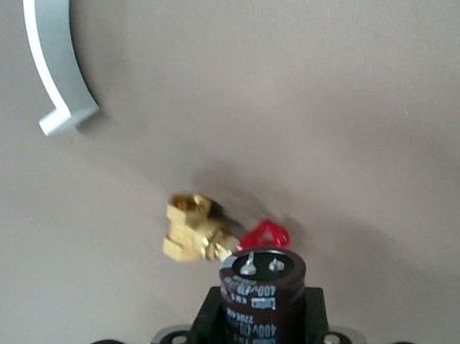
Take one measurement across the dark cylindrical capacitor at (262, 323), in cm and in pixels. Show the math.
Real size ≈ 2.6 cm
Opposite edges: (227, 323), (303, 323)
Size in the image = 303 - 227 = 76 px
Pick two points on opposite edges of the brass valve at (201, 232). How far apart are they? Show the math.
Real size ≈ 3.7 cm
Opposite edges: (201, 196), (201, 258)
Size in the image = 258 - 196 = 62 px
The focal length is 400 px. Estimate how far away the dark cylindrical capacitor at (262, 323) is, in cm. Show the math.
Distance from the camera = focal length * real size / size in the image = 400 * 2.6 / 76 = 13.7 cm
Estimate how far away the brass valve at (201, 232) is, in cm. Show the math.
Distance from the camera = focal length * real size / size in the image = 400 * 3.7 / 62 = 23.9 cm
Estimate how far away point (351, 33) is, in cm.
19.4
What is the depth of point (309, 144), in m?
0.217
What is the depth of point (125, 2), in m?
0.216
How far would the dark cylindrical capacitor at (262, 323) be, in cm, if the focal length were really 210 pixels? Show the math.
Distance from the camera = focal length * real size / size in the image = 210 * 2.6 / 76 = 7.2 cm
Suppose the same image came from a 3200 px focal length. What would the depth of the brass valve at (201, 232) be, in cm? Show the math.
Distance from the camera = focal length * real size / size in the image = 3200 * 3.7 / 62 = 191.0 cm
